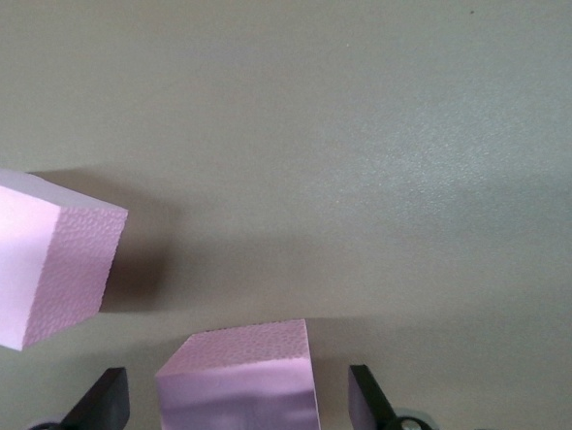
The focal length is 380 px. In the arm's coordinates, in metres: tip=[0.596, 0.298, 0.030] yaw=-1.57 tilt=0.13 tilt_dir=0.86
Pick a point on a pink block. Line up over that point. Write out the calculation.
Pink block: at (240, 398)
Spot straight below the gripper: (239, 371)
Offset right in the image ~ 0.004 m
Offset up in the image ~ -0.001 m
Image right, in the arm's axes = (cos(yaw), sin(yaw)) = (cos(-1.57), sin(-1.57)) = (0.001, -1.000)
Image up, in the arm's axes = (-sin(yaw), cos(yaw)) = (1.000, 0.001)
Move = offset right * image right + offset up * image up = 0.004 * (0.001, -1.000) + (-0.001) * (1.000, 0.001) = (-0.001, -0.004) m
Goal = tip + move = (0.596, 0.298) + (-0.001, -0.004) = (0.595, 0.294) m
Length of the move = sqrt((-0.001)**2 + (-0.004)**2) = 0.004 m
Lined up already (within 0.02 m)? 0.004 < 0.02, so yes
